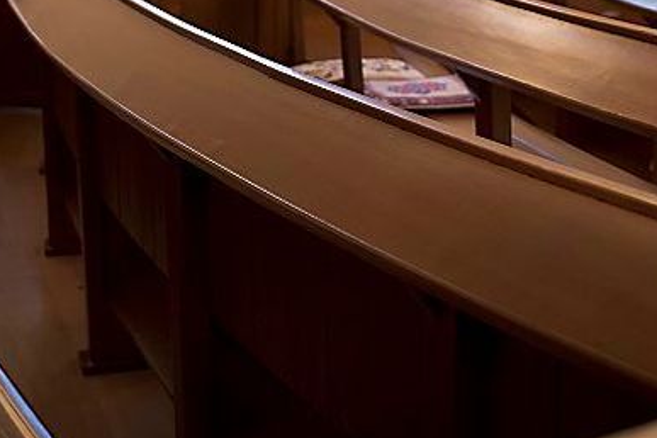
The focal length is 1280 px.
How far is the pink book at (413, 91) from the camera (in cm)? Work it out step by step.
Edges: (366, 94), (469, 90)
True size: about 29.7 cm
Size in pixels = sqrt((469 - 366)^2 + (94 - 90)^2) = 103 px
Distance from the camera = focal length * true size / size in pixels = 1280 * 29.7 / 103 = 369.1 cm
